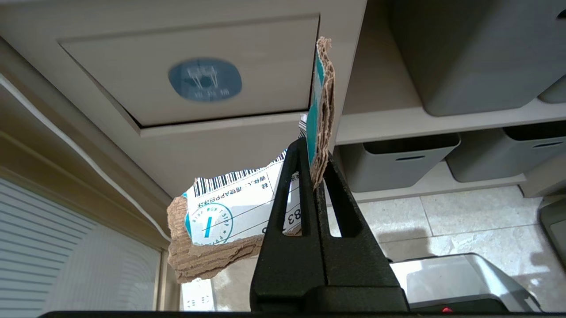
### Is the distance from the camera to the spot at (169, 35) greater than the distance to the spot at (475, 283)?
(A) Yes
(B) No
B

### Is the distance from the camera to the spot at (292, 65) greater than the distance to the spot at (402, 133)?
(A) No
(B) Yes
A

### Is the distance from the camera to the spot at (517, 117) greater than the distance to the spot at (22, 266)?
(A) Yes
(B) No
A

### Quick one: depth of the spot at (116, 246)?
(A) 64.0 centimetres
(B) 31.3 centimetres
A

### how far away is the spot at (475, 283) from the spot at (517, 117)
(A) 60.3 centimetres
(B) 25.1 centimetres
(C) 93.5 centimetres
(D) 38.9 centimetres
D

